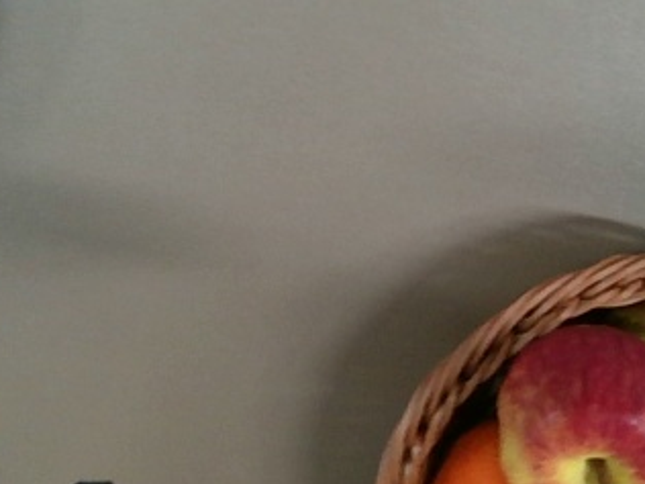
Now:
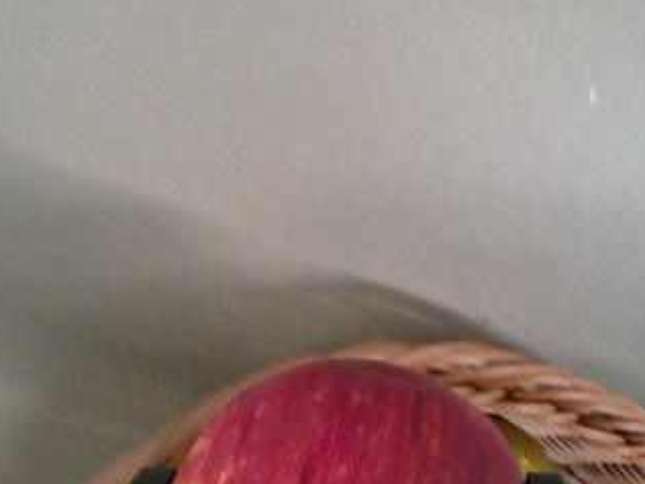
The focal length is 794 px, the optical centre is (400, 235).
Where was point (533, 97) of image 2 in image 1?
out of view
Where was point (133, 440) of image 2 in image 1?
[416, 360]
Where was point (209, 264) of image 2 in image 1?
[458, 218]
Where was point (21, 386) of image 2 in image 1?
[332, 329]
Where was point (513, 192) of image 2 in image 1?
out of view
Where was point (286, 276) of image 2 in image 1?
[517, 220]
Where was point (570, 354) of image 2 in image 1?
out of view
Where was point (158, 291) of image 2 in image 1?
[423, 244]
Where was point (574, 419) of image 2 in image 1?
out of view
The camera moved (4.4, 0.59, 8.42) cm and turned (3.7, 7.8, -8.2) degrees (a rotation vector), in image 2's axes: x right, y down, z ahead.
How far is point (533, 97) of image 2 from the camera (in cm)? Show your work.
Match in image 1: out of view, so can't triangulate
Depth ≈ 28.8 cm
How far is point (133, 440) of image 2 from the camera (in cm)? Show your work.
Match in image 1: (416, 360)
Lens distortion: small
With the camera's turn undone = (416, 360) rotated by (-3.7, -7.8, 8.2) degrees = (285, 408)
Parallax in x = 285 - 133 = 152 px
Pixels from centre = 285 - 400 = -115 px
Depth = (focal length × move right - pixels from centre × move ahead) / parallax = (794 × 4.4 - (-115) × 8.42) / 152 = (3493.6 - (-968.3)) / 152 = 4461.9 / 152 = 29.4 cm
